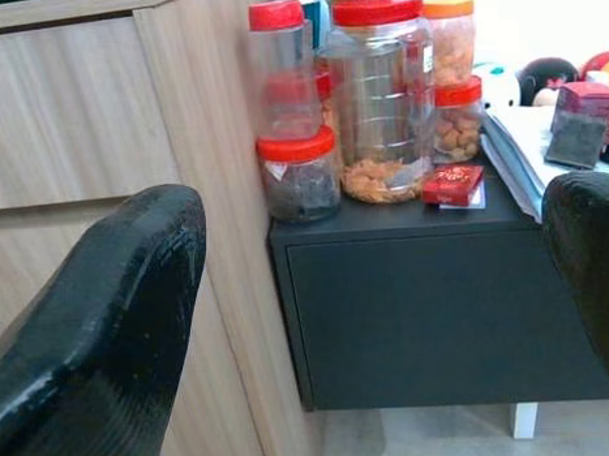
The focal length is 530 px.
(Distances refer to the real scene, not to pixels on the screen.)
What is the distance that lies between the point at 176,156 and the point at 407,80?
358 millimetres

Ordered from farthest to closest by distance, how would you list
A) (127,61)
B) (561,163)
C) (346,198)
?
(346,198), (561,163), (127,61)

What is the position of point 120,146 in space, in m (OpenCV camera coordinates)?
(-0.155, -0.069, 0.456)

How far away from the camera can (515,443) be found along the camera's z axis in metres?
0.958

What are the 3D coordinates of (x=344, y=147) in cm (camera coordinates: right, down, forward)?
(5.6, -11.2, 74.0)

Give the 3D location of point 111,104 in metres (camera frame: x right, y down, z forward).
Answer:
(-0.156, -0.100, 0.439)

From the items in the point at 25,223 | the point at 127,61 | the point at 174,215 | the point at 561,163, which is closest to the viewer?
the point at 174,215

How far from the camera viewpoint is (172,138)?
450 millimetres

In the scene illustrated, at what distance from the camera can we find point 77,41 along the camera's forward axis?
417 mm

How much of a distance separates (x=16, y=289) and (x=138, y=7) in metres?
0.318

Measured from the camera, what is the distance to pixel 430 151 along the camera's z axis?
75.0 centimetres

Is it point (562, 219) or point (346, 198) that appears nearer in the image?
point (562, 219)

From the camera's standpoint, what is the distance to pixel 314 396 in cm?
79.3

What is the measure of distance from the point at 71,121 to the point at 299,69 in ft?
1.021

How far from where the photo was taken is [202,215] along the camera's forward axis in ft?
0.324

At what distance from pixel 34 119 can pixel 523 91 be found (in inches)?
29.73

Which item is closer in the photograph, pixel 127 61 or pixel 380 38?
pixel 127 61

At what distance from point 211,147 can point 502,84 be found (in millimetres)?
577

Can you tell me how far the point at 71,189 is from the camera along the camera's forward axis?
482 mm

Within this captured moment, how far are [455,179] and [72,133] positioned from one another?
1.558 feet

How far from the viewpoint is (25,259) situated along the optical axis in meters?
0.527

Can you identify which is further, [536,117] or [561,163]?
[536,117]

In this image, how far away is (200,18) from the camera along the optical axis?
1.653 ft
